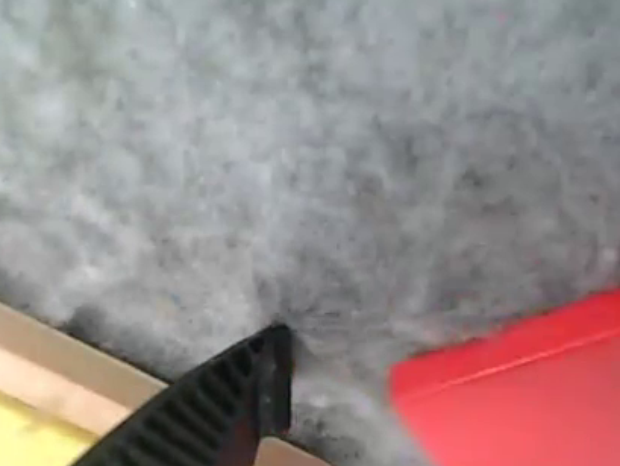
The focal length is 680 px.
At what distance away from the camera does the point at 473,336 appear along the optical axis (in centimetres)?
11.7

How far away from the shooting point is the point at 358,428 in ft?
0.426

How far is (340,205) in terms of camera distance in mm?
106

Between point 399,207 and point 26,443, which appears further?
point 26,443

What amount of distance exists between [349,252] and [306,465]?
4.6cm

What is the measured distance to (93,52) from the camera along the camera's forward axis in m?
0.098

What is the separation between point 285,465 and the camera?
12.7 centimetres

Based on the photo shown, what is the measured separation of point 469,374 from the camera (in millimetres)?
116

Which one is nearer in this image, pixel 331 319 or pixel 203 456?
pixel 203 456

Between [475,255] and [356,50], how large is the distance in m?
0.038

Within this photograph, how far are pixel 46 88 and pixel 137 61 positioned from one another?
0.049 ft

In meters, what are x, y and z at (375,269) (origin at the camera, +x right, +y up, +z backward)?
(0.011, -0.006, -0.111)

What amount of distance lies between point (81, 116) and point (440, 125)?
0.174ft

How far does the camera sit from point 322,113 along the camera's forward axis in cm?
9.9

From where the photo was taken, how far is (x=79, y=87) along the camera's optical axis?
10.1cm

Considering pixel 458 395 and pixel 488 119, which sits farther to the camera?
pixel 458 395

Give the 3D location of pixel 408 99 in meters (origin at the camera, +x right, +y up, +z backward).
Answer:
(0.014, 0.019, -0.097)

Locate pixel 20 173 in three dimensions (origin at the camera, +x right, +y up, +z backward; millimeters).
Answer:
(-45, 9, -109)

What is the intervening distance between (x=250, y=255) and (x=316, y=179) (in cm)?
1.8

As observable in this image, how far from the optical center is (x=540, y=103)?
9.5 cm

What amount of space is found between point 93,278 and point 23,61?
0.038m
